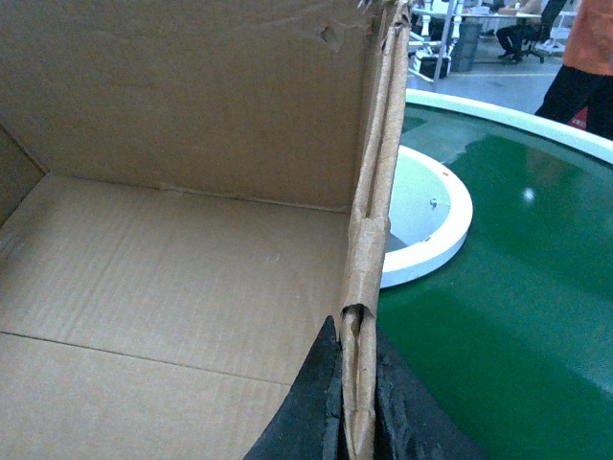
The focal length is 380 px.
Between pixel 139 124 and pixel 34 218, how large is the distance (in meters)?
0.14

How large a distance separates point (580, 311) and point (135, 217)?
0.59 meters

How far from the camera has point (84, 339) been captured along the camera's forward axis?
0.27 metres

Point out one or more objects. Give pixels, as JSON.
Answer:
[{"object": "person", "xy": [584, 68]}]

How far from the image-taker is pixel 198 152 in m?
0.30

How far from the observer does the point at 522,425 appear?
406 mm

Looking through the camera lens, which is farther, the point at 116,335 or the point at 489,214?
the point at 489,214

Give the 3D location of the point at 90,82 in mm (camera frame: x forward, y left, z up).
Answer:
(256, 148, 104)

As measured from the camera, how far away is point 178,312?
11.06 inches

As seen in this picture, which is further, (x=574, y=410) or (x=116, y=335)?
(x=574, y=410)

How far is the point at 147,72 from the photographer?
240mm

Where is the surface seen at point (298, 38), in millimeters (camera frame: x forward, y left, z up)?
(205, 7, 107)

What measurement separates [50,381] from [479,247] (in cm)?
62.3

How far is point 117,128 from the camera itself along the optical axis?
0.29 metres

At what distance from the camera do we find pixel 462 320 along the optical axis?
52.5 centimetres

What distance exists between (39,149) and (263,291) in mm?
232

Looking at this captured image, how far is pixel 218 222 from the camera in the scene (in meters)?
0.33

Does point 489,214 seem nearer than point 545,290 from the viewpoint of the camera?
No
